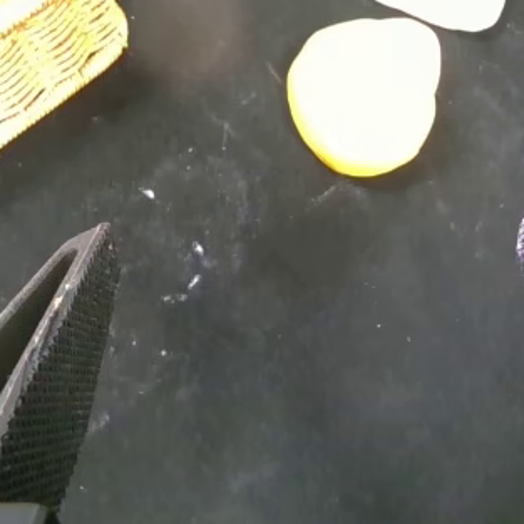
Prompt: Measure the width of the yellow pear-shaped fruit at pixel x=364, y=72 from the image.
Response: approximately 6.7 centimetres

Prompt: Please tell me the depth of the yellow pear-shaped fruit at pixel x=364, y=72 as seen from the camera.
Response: approximately 24.7 centimetres

